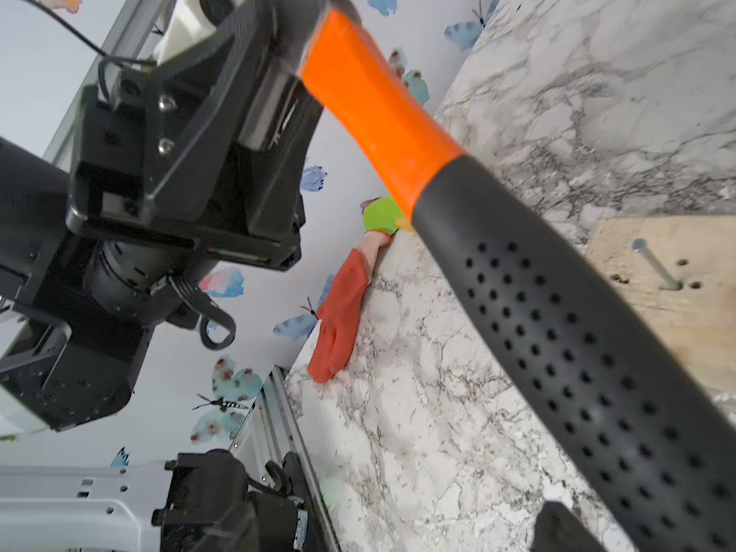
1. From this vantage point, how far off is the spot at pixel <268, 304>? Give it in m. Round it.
0.71 meters
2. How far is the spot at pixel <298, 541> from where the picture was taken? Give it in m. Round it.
0.43 meters
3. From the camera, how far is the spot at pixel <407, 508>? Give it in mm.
357 millimeters
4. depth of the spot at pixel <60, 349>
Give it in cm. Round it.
23 centimeters
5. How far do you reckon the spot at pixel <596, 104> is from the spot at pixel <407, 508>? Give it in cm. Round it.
39 centimeters
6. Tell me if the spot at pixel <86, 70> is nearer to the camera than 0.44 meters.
nope
